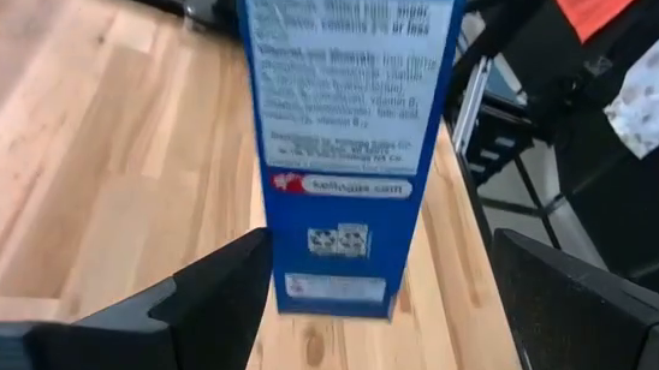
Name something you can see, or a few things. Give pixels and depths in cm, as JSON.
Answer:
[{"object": "box", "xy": [344, 129], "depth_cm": 9.2}]

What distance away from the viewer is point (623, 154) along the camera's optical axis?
6.566 ft

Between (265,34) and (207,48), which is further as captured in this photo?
(207,48)

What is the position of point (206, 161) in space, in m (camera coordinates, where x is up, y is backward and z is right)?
(0.024, -0.408, -0.126)

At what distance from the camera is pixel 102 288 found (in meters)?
0.30

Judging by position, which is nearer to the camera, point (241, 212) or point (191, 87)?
point (241, 212)

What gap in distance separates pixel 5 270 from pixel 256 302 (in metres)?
0.29

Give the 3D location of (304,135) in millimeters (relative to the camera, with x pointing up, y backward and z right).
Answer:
(12, -94, -6)

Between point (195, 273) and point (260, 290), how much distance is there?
0.91 inches

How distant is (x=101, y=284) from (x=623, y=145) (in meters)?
2.48

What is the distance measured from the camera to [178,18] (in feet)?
1.67

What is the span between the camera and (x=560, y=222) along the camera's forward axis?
218.9cm

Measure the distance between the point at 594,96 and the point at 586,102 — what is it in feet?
0.06

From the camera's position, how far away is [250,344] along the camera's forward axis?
9.2cm

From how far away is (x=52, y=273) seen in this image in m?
0.30

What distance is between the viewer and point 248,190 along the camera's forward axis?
410 millimetres

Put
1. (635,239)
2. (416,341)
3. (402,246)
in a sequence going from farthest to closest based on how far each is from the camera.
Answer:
(635,239) → (416,341) → (402,246)

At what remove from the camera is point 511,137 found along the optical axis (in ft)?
2.45
